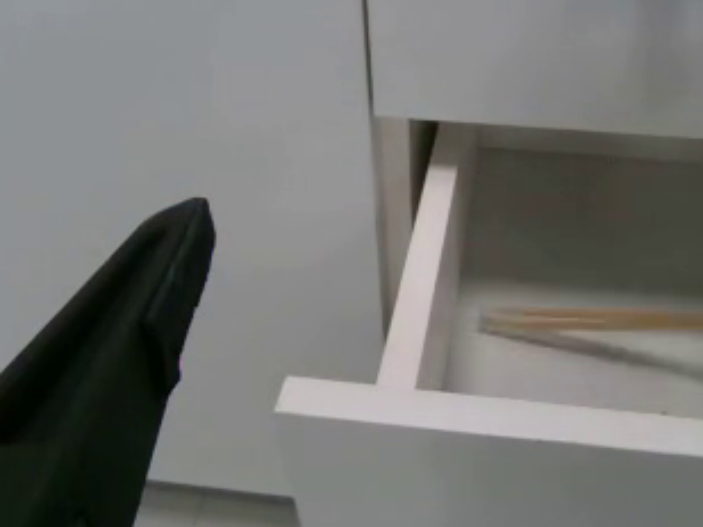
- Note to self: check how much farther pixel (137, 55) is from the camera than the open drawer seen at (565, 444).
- 7 in
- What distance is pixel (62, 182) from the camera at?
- 20 in
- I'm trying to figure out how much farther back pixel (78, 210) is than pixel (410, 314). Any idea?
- 6 in
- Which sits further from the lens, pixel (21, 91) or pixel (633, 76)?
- Pixel (21, 91)
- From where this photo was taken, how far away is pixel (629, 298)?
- 21 in
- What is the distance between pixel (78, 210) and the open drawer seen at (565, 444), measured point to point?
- 15 in
